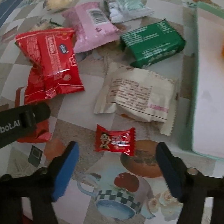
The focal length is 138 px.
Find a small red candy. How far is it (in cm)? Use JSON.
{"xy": [114, 138], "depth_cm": 13.0}
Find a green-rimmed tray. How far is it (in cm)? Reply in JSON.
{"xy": [195, 82], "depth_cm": 12.7}
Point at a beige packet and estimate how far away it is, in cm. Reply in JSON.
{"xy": [136, 94], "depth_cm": 13.5}
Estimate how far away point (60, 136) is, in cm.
15.1
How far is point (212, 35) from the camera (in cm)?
16.1
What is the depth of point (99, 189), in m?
0.132
